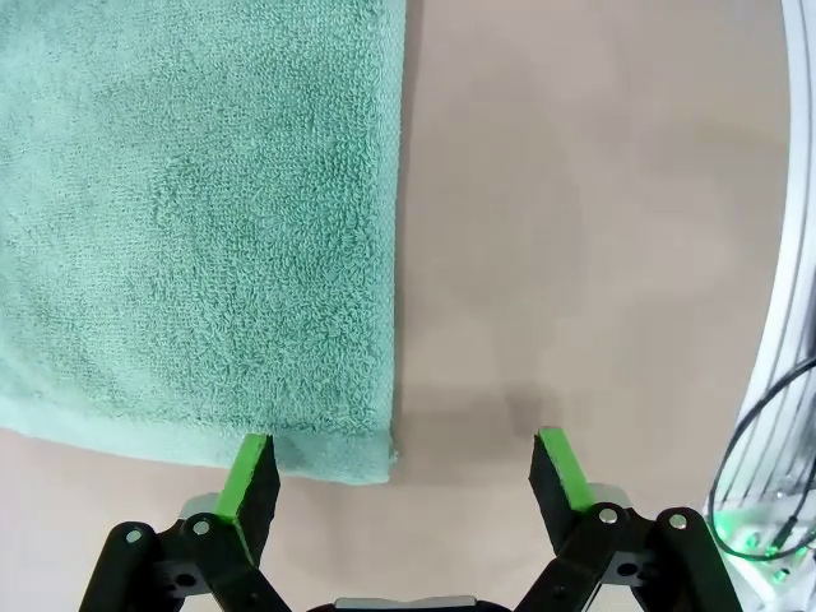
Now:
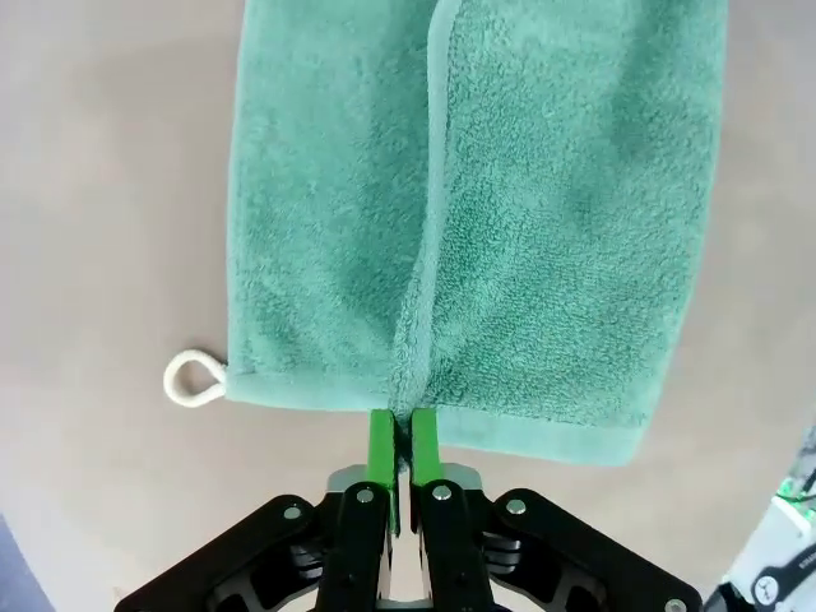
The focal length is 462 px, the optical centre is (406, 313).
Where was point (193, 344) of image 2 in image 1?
out of view
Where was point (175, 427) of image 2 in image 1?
out of view
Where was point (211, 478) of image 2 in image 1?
out of view
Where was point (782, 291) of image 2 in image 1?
[540, 274]
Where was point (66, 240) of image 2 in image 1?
out of view
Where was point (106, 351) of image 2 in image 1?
out of view
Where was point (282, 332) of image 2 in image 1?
out of view
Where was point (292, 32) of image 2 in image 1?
out of view
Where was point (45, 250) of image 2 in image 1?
out of view
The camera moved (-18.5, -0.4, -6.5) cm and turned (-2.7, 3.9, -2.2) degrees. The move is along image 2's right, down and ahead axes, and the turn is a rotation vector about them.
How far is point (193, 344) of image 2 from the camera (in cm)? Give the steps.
Same point in image 1: out of view, so can't triangulate
Estimated depth ≈ 19.1 cm
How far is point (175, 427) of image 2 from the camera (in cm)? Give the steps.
Same point in image 1: out of view, so can't triangulate
Estimated depth ≈ 20.4 cm
